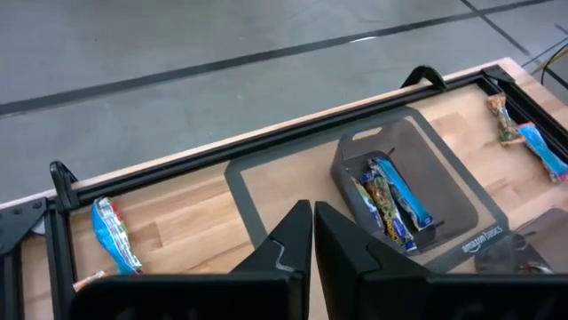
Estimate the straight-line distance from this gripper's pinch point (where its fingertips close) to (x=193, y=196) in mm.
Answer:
353

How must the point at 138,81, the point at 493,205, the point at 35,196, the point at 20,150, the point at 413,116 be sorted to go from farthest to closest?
1. the point at 138,81
2. the point at 20,150
3. the point at 413,116
4. the point at 493,205
5. the point at 35,196

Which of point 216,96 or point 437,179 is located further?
point 216,96

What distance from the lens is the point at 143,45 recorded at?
1781mm

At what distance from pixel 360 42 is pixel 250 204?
2.045 metres

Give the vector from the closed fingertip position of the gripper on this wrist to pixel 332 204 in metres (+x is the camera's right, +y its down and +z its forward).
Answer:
(0.063, 0.046, 0.348)

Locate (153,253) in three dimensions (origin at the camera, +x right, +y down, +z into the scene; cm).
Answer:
(-17.5, 12.1, 37.9)

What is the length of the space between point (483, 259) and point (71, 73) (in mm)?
1990

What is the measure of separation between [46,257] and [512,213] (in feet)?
2.337

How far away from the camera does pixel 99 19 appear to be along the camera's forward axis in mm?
1851

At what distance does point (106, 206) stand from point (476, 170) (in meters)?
0.621

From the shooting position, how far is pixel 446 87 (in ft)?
2.020

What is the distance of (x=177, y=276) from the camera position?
0.117 ft

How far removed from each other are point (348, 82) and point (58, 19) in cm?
188.2

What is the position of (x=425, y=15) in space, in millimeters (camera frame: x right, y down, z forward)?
(1207, -1274, 2469)

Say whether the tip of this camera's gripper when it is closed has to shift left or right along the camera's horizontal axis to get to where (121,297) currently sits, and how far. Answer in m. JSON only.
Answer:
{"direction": "left", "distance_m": 0.031}

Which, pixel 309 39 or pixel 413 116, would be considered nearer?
pixel 413 116

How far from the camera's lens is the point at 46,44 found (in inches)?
65.50

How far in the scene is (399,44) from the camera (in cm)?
218.5

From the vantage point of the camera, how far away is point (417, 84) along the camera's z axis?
0.641 m

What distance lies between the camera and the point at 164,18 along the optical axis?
6.409 feet

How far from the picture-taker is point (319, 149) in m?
0.507

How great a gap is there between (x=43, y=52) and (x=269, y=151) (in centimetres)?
188.5

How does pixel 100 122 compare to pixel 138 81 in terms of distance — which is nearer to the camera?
pixel 100 122

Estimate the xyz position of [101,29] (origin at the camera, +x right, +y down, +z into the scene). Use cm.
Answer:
(-117.1, -84.1, 180.2)

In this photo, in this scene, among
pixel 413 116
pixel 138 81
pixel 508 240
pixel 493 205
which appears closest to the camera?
pixel 508 240

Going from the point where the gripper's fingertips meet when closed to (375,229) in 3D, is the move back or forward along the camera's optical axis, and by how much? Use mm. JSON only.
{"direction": "forward", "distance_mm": 299}
